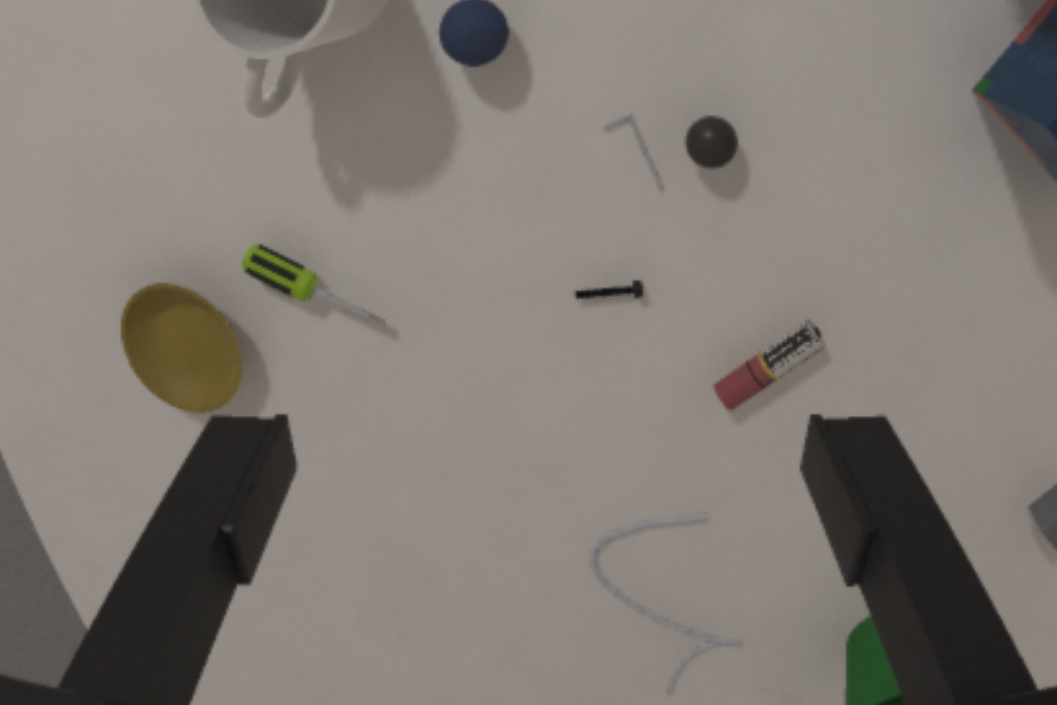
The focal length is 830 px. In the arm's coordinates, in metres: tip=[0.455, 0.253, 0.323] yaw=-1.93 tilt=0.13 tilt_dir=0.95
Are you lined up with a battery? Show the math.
Battery: at (770, 364)
Where the gripper would land: (626, 94)
Gap right in the image ~ 0.083 m
Gap up in the image ~ -0.139 m
Image right, in the arm's axes = (cos(yaw), sin(yaw)) = (cos(-1.93), sin(-1.93)) = (-0.352, -0.936)
Image up, in the arm's axes = (-sin(yaw), cos(yaw)) = (0.936, -0.352)
Move = gap right * image right + gap up * image up = 0.083 * (-0.352, -0.936) + (-0.139) * (0.936, -0.352) = (-0.159, -0.029) m
Target = tip + move = (0.455, 0.253) + (-0.159, -0.029) = (0.296, 0.224) m
Distance to move = sqrt((-0.159)**2 + (-0.029)**2) = 0.162 m
Lined up (within 0.02 m)? 0.162 >= 0.02, so no
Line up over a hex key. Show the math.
Hex key: at (641, 142)
Where the gripper would land: (626, 94)
Gap right in the image ~ 0.008 m
Gap up in the image ~ -0.024 m
Image right, in the arm's axes = (cos(yaw), sin(yaw)) = (cos(-1.93), sin(-1.93)) = (-0.352, -0.936)
Image up, in the arm's axes = (-sin(yaw), cos(yaw)) = (0.936, -0.352)
Move = gap right * image right + gap up * image up = 0.008 * (-0.352, -0.936) + (-0.024) * (0.936, -0.352) = (-0.025, 0.001) m
Target = tip + move = (0.455, 0.253) + (-0.025, 0.001) = (0.430, 0.254) m
Distance to move = sqrt((-0.025)**2 + 0.001**2) = 0.025 m
Already lined up (within 0.02 m)? 0.025 >= 0.02, so no
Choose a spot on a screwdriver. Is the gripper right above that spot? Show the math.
Screwdriver: at (294, 281)
Where the gripper would land: (626, 94)
Gap right in the image ~ -0.182 m
Gap up in the image ~ -0.104 m
Image right, in the arm's axes = (cos(yaw), sin(yaw)) = (cos(-1.93), sin(-1.93)) = (-0.352, -0.936)
Image up, in the arm's axes = (-sin(yaw), cos(yaw)) = (0.936, -0.352)
Move = gap right * image right + gap up * image up = -0.182 * (-0.352, -0.936) + (-0.104) * (0.936, -0.352) = (-0.033, 0.207) m
Target = tip + move = (0.455, 0.253) + (-0.033, 0.207) = (0.422, 0.460) m
Distance to move = sqrt((-0.033)**2 + 0.207**2) = 0.210 m
Lined up (within 0.02 m)? 0.210 >= 0.02, so no
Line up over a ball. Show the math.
Ball: at (711, 142)
Where the gripper would land: (626, 94)
Gap right in the image ~ 0.042 m
Gap up in the image ~ -0.017 m
Image right, in the arm's axes = (cos(yaw), sin(yaw)) = (cos(-1.93), sin(-1.93)) = (-0.352, -0.936)
Image up, in the arm's axes = (-sin(yaw), cos(yaw)) = (0.936, -0.352)
Move = gap right * image right + gap up * image up = 0.042 * (-0.352, -0.936) + (-0.017) * (0.936, -0.352) = (-0.031, -0.033) m
Target = tip + move = (0.455, 0.253) + (-0.031, -0.033) = (0.424, 0.220) m
Distance to move = sqrt((-0.031)**2 + (-0.033)**2) = 0.045 m
Already lined up (within 0.02 m)? 0.045 >= 0.02, so no
